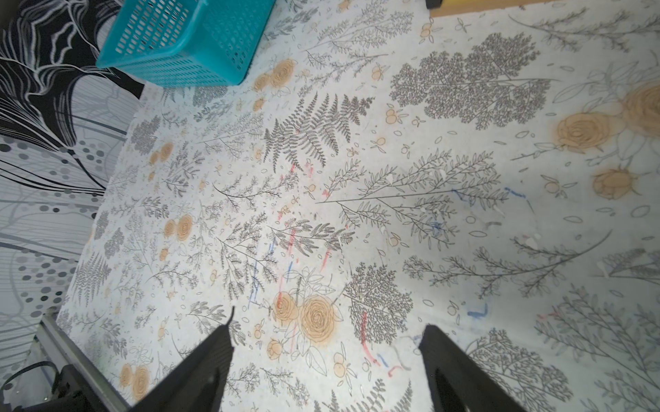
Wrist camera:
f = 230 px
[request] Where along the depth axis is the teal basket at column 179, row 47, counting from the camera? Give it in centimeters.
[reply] 28 cm.
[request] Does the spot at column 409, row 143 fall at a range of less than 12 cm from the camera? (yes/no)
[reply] No.
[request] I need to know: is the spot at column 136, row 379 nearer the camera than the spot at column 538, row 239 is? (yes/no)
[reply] No.
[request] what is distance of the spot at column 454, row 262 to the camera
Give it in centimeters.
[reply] 18 cm.
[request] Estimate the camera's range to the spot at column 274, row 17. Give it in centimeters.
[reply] 39 cm.
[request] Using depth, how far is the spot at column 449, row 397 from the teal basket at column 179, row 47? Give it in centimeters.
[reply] 38 cm.
